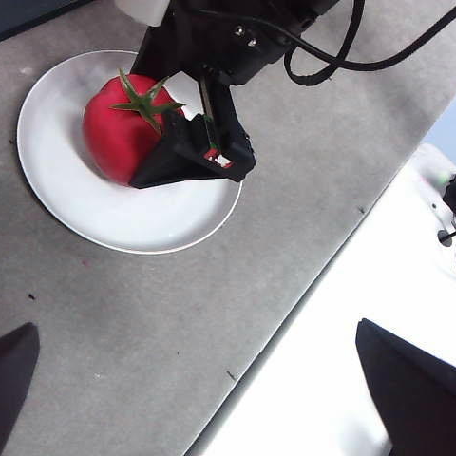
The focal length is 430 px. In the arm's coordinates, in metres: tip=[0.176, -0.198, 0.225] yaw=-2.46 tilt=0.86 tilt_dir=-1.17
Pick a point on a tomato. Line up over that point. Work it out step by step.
Tomato: at (110, 128)
Going straight down, the gripper lands at: (112, 396)
Offset right in the image ≈ -0.024 m
Offset up in the image ≈ 0.172 m
Image right, in the arm's axes = (cos(yaw), sin(yaw)) = (cos(-2.46), sin(-2.46)) = (-0.777, -0.630)
Image up, in the arm's axes = (-sin(yaw), cos(yaw)) = (0.630, -0.777)
Move = offset right * image right + offset up * image up = -0.024 * (-0.777, -0.630) + 0.172 * (0.630, -0.777) = (0.127, -0.119) m
New position = tip + move = (0.176, -0.198) + (0.127, -0.119) = (0.303, -0.317) m
Length of the move = sqrt(0.127^2 + (-0.119)^2) = 0.174 m
Already lined up (within 0.02 m)? 0.174 >= 0.02, so no
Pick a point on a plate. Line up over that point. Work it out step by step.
Plate: at (79, 190)
Going straight down, the gripper lands at: (112, 396)
Offset right in the image ≈ -0.040 m
Offset up in the image ≈ 0.149 m
Image right, in the arm's axes = (cos(yaw), sin(yaw)) = (cos(-2.46), sin(-2.46)) = (-0.777, -0.630)
Image up, in the arm's axes = (-sin(yaw), cos(yaw)) = (0.630, -0.777)
Move = offset right * image right + offset up * image up = -0.040 * (-0.777, -0.630) + 0.149 * (0.630, -0.777) = (0.125, -0.091) m
New position = tip + move = (0.176, -0.198) + (0.125, -0.091) = (0.301, -0.289) m
Length of the move = sqrt(0.125^2 + (-0.091)^2) = 0.155 m
Already lined up (within 0.02 m)? 0.155 >= 0.02, so no
